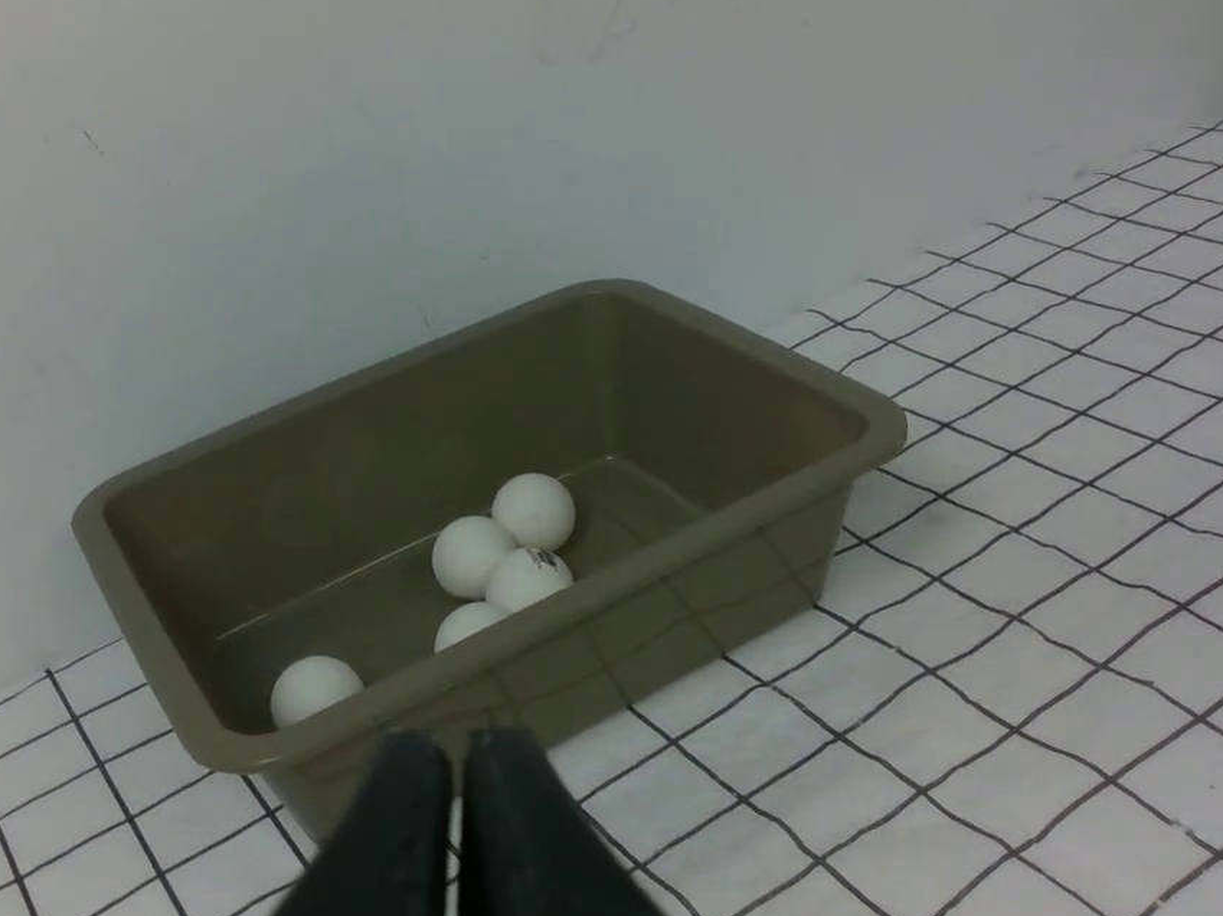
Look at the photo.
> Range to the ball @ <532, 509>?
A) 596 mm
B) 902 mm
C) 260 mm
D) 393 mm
A) 596 mm
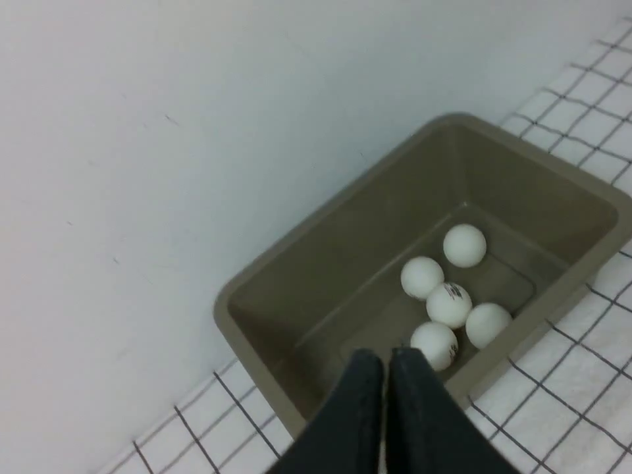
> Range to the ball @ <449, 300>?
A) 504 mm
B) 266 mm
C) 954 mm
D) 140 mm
A) 504 mm
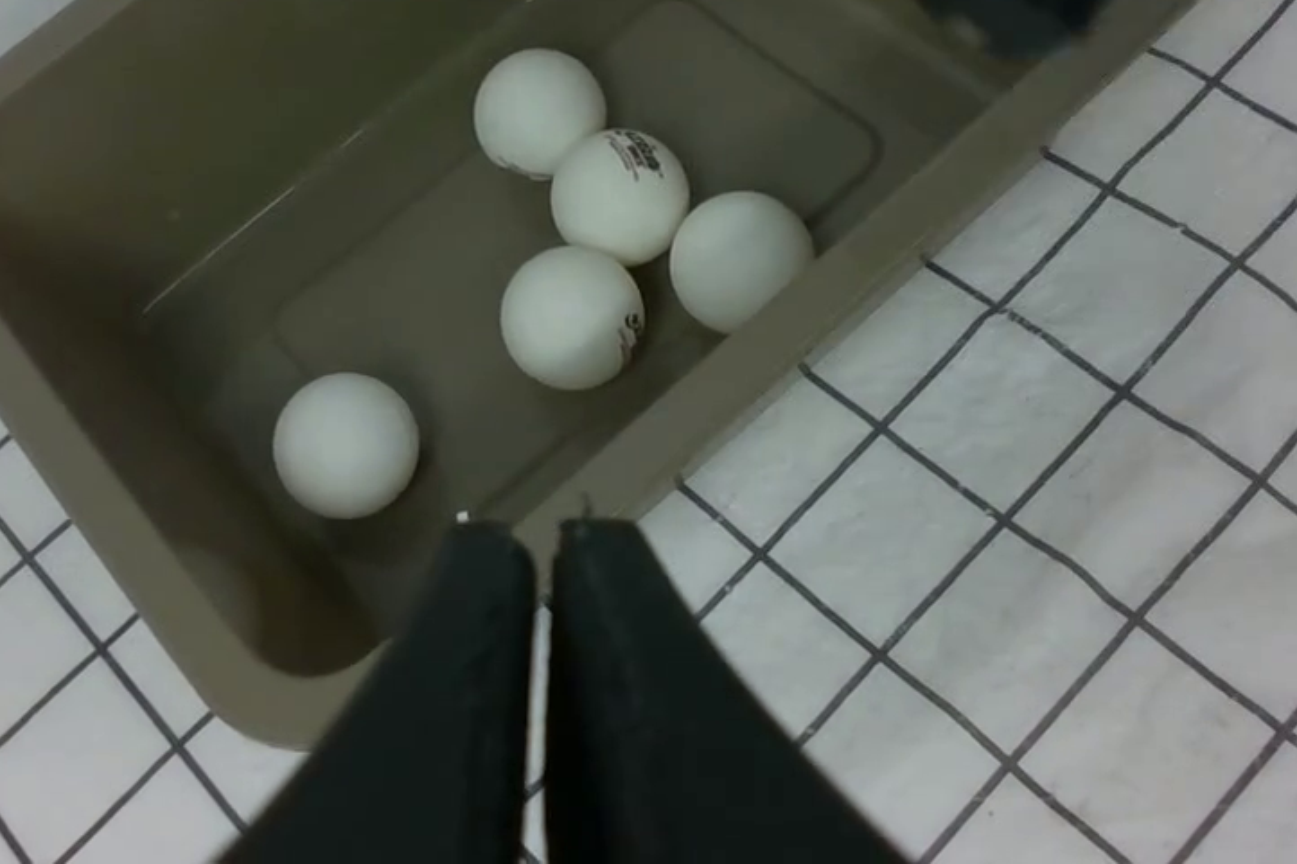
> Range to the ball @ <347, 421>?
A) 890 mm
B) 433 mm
B) 433 mm
